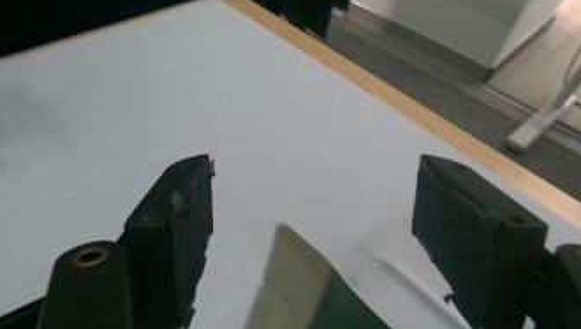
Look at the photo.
Of the surface at column 574, row 95 and the surface at column 353, row 196, which lies nearer to the camera? Reply in plain English.
Answer: The surface at column 353, row 196 sits closer.
Of the surface at column 30, row 57 and the surface at column 303, row 222, which lies nearer to the camera? Reply in plain English.
Answer: The surface at column 303, row 222 sits closer.
Of the surface at column 456, row 73 and the surface at column 418, row 321, which lies nearer to the camera? Reply in plain English.
Answer: The surface at column 418, row 321 sits closer.
camera to the surface at column 249, row 21 distance pls
(Unit: cm) Reply in plain English.
Answer: It's 56.9 cm away.
Estimate, in the real 3D scene, the distance from the surface at column 418, row 321 to the surface at column 456, row 73. (Unit: cm) Reply in plain English.
Answer: approx 161.5 cm
In the actual world, the surface at column 30, row 57 is how far from the surface at column 574, row 95 (cm)? Reply in plain English.
Answer: I'd say 191.5 cm.
